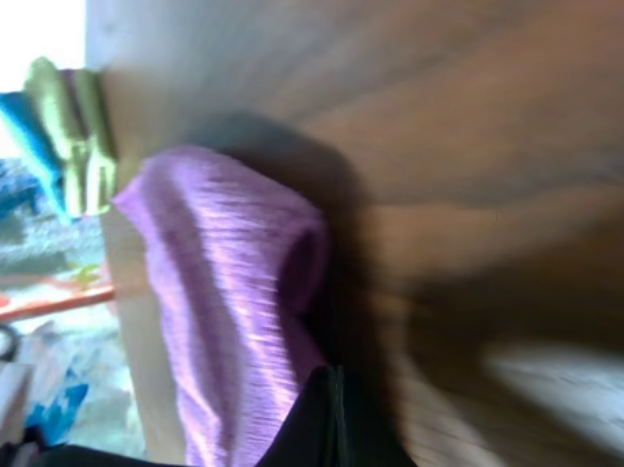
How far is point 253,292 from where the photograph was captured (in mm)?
124

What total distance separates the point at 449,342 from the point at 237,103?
0.376ft

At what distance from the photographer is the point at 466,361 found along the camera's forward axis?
8.3cm

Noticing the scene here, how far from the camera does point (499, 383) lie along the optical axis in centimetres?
7.7

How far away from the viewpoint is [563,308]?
6.4 centimetres

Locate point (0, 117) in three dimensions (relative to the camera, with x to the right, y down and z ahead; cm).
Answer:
(-34.5, -12.9, 50.2)

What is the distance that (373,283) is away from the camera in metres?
0.105

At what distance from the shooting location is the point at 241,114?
0.160 m

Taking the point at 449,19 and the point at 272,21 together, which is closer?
the point at 449,19

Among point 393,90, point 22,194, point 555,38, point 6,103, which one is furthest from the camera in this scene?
point 22,194

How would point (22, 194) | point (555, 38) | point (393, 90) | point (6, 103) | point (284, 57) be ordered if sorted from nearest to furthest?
point (555, 38)
point (393, 90)
point (284, 57)
point (6, 103)
point (22, 194)

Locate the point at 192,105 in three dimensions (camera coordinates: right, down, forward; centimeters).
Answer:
(-5.6, -6.0, 21.0)

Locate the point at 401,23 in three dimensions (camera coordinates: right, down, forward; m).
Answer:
(0.017, -0.040, 0.083)

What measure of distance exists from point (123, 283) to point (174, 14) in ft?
1.831

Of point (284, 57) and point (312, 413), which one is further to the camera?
point (284, 57)

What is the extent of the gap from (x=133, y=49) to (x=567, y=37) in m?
0.317

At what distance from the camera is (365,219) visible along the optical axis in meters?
0.104

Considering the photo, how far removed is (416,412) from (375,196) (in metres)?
0.050

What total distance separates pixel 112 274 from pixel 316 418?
0.866 m

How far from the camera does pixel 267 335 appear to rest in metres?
0.124

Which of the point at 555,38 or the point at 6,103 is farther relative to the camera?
the point at 6,103

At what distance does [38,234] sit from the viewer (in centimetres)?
110.7

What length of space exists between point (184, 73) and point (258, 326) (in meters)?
0.142
